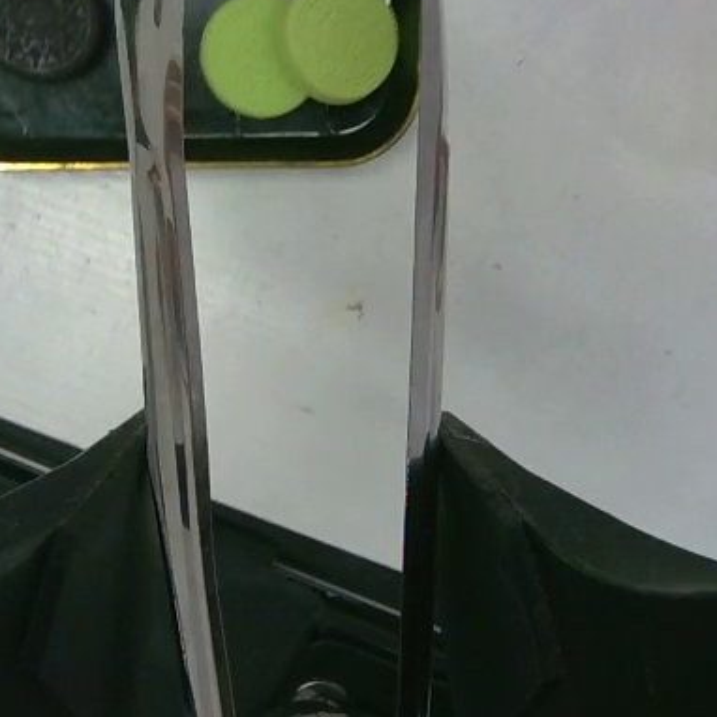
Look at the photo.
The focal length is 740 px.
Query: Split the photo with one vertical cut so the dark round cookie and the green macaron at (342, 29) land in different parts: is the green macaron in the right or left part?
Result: right
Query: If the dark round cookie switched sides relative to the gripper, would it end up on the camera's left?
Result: no
